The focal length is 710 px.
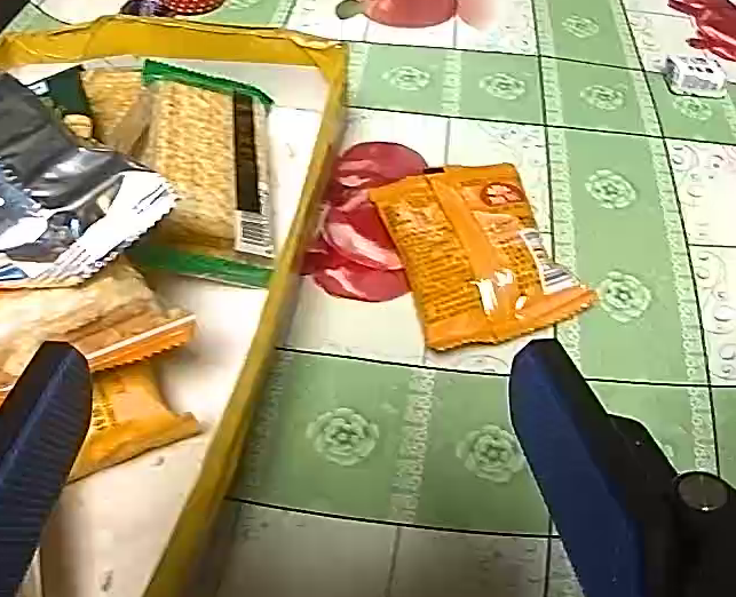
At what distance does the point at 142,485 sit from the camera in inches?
8.24

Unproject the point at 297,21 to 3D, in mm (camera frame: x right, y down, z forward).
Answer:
(-39, -155, 373)

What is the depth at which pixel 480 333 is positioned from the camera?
0.24 meters

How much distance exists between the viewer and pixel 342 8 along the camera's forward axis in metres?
0.38

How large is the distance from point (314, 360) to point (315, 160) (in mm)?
70

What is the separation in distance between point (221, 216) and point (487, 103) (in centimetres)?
15.2

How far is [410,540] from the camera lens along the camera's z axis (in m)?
0.21

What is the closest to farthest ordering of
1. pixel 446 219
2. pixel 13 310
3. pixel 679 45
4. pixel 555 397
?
1. pixel 555 397
2. pixel 13 310
3. pixel 446 219
4. pixel 679 45

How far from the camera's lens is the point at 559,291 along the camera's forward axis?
25.1cm

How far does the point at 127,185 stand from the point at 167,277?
6.5 cm

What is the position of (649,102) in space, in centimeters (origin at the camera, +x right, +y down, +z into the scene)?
(14.7, -9.5, 33.4)

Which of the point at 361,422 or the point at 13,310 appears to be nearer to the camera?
the point at 13,310

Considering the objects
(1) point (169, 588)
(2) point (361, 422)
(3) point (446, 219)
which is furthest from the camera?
(3) point (446, 219)

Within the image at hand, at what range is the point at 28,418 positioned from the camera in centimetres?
8.9

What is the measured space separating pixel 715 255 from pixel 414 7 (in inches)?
8.81

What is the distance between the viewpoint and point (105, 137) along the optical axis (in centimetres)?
24.9

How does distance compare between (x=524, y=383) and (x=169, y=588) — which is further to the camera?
(x=169, y=588)

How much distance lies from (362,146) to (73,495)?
191mm

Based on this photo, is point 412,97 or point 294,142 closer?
point 294,142

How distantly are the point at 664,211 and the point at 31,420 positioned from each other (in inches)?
10.64

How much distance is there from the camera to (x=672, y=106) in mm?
332

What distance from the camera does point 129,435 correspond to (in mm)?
205

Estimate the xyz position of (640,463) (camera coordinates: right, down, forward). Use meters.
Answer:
(0.036, 0.023, 0.087)
